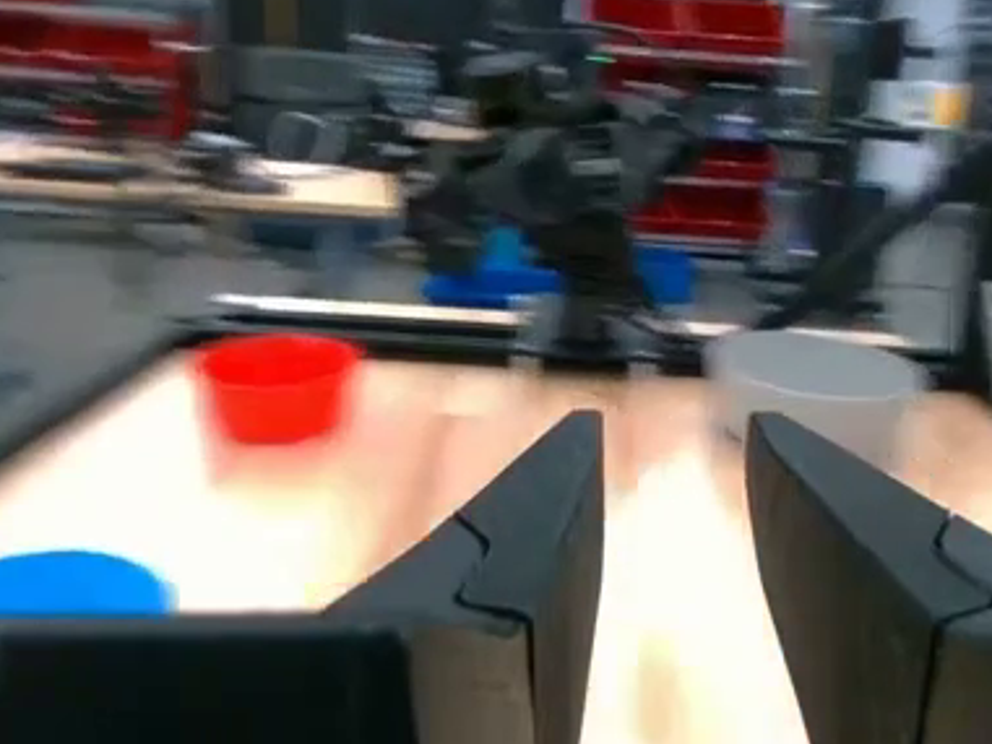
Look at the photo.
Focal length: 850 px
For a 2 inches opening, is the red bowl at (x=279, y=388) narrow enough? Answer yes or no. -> No
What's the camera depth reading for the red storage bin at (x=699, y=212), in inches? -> 170 inches
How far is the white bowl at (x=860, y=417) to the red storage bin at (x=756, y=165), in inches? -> 147 inches
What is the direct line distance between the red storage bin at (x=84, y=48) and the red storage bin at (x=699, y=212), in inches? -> 133 inches
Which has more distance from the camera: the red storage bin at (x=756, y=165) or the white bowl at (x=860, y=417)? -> The red storage bin
